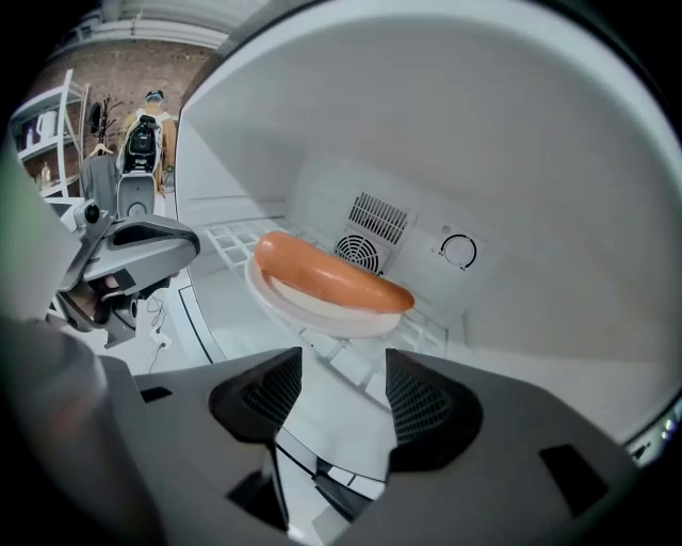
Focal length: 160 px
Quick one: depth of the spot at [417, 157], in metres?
The spot at [417, 157] sits about 0.160 metres away.
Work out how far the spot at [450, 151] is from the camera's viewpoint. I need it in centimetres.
It's 13.6 centimetres away.
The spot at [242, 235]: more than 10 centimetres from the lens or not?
Yes
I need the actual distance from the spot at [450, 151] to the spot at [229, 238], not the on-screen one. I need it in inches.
It comes to 12.1 inches.
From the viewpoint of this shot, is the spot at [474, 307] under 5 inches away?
No
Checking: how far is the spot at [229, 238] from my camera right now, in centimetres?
20.6 centimetres or so.
